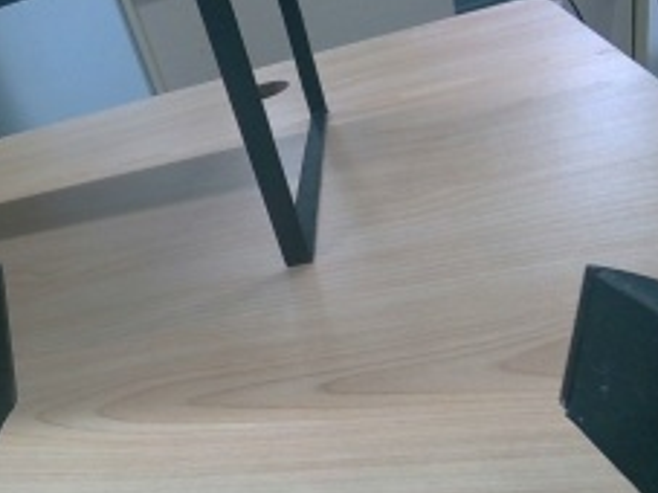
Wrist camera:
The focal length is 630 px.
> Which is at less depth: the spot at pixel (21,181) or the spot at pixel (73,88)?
I'd say the spot at pixel (21,181).
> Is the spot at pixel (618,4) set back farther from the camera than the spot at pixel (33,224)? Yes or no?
yes
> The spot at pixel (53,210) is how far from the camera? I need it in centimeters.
That's 43.1 cm.
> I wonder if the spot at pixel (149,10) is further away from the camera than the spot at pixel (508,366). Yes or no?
yes
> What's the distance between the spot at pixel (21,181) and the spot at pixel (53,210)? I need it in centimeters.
It comes to 11.0 cm.
